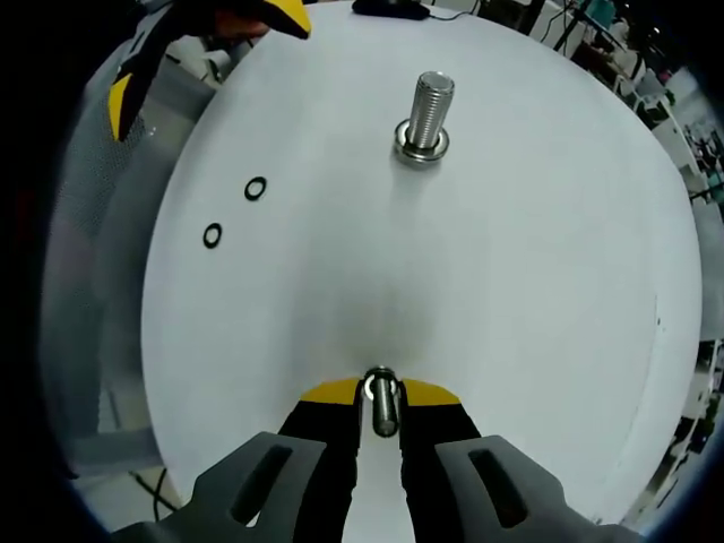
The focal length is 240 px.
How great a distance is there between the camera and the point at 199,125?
0.164 metres

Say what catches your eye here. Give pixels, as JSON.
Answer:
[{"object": "small bolt", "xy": [384, 407]}]

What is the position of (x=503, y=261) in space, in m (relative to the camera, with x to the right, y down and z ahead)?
(0.088, -0.010, 0.140)

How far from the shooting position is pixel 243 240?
14.6 cm

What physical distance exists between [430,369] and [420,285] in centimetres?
5.1

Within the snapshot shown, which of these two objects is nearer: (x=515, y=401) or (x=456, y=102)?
(x=515, y=401)

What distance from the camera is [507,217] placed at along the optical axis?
5.64 inches

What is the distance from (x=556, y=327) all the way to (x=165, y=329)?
304mm

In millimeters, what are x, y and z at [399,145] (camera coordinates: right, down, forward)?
(19, -84, 135)

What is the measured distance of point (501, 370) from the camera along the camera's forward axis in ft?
0.434

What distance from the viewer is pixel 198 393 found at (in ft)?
0.443

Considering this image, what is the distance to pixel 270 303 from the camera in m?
0.141

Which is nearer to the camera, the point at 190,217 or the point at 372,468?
the point at 372,468

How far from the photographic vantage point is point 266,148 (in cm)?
15.4

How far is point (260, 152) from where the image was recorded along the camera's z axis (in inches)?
6.07

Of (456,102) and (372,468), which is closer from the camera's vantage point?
(372,468)

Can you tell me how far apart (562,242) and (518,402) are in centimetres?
12.4

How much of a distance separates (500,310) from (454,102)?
0.563 ft
